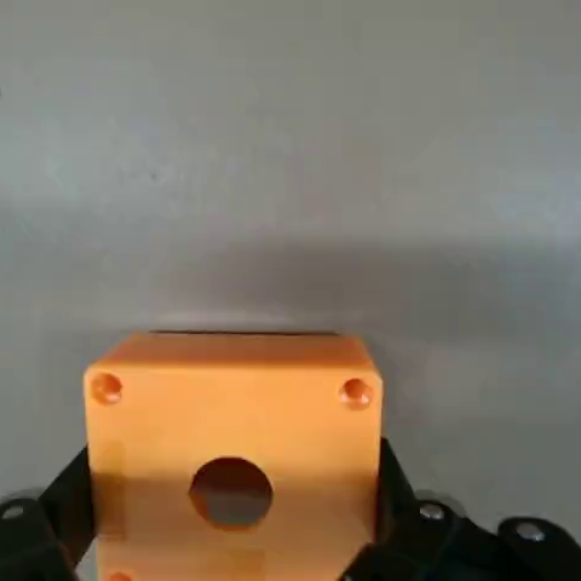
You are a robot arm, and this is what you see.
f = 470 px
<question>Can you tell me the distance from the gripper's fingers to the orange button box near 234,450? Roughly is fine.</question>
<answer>4 cm</answer>
